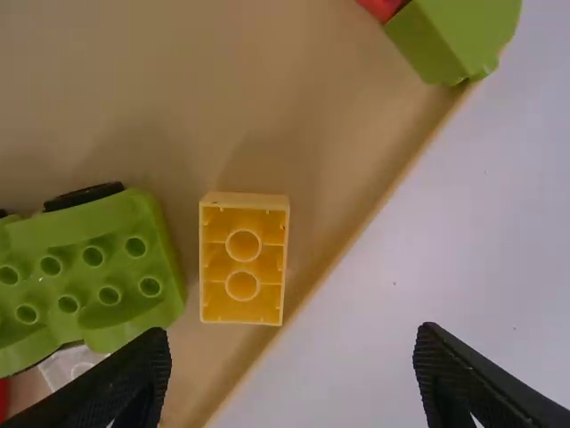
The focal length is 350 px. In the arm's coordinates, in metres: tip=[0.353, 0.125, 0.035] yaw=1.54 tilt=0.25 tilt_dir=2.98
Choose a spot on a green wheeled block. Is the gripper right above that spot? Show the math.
Green wheeled block: at (93, 268)
Going straight down, the gripper lands at: (290, 283)
Offset right in the image ≈ -0.073 m
Offset up in the image ≈ 0.009 m
Image right, in the arm's axes = (cos(yaw), sin(yaw)) = (cos(1.54), sin(1.54)) = (0.031, 1.000)
Image up, in the arm's axes = (-sin(yaw), cos(yaw)) = (-1.000, 0.031)
Move = offset right × image right + offset up × image up = -0.073 × (0.031, 1.000) + 0.009 × (-1.000, 0.031) = (-0.011, -0.073) m
New position = tip + move = (0.353, 0.125) + (-0.011, -0.073) = (0.342, 0.052) m
Length of the move = √((-0.011)² + (-0.073)²) = 0.074 m
Lined up (within 0.02 m)? 0.074 ≥ 0.02, so no
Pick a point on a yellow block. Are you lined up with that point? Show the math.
Yellow block: at (242, 259)
Going straight down, the gripper lands at: (290, 283)
Offset right in the image ≈ -0.017 m
Offset up in the image ≈ 0.011 m
Image right, in the arm's axes = (cos(yaw), sin(yaw)) = (cos(1.54), sin(1.54)) = (0.031, 1.000)
Image up, in the arm's axes = (-sin(yaw), cos(yaw)) = (-1.000, 0.031)
Move = offset right × image right + offset up × image up = -0.017 × (0.031, 1.000) + 0.011 × (-1.000, 0.031) = (-0.012, -0.017) m
New position = tip + move = (0.353, 0.125) + (-0.012, -0.017) = (0.341, 0.108) m
Length of the move = √((-0.012)² + (-0.017)²) = 0.021 m
Lined up (within 0.02 m)? 0.021 ≥ 0.02, so no
